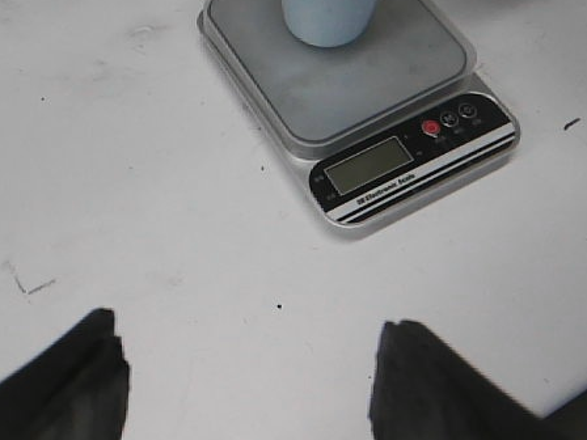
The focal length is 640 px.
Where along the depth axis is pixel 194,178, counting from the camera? 419 mm
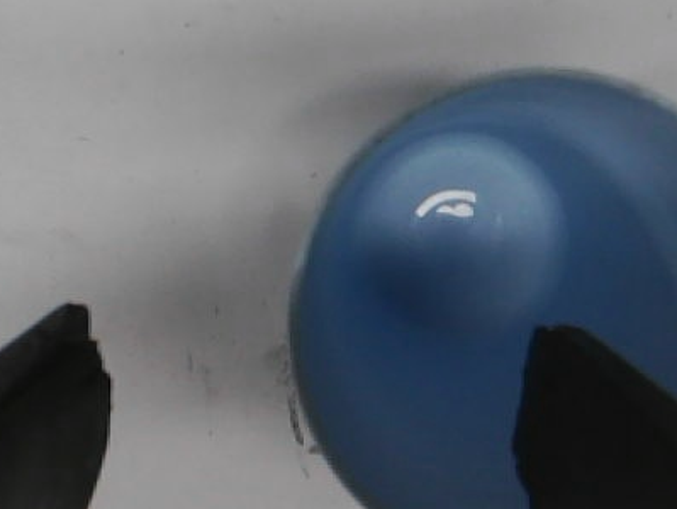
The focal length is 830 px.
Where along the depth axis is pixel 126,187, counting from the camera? 203 mm
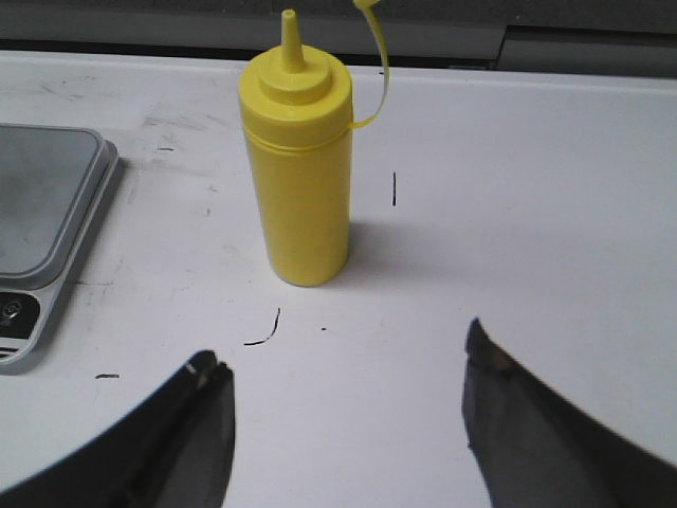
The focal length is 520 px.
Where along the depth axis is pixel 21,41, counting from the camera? 551 mm
